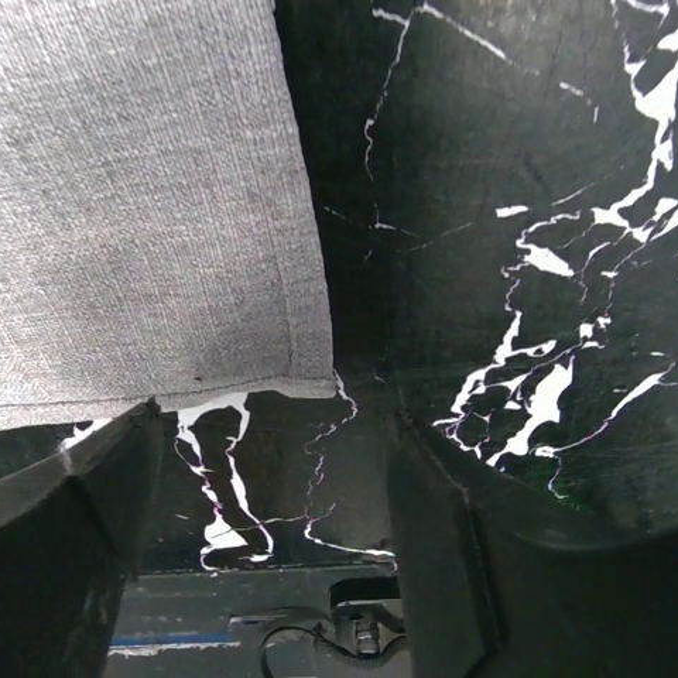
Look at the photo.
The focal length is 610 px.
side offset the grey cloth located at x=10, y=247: left by 5 cm
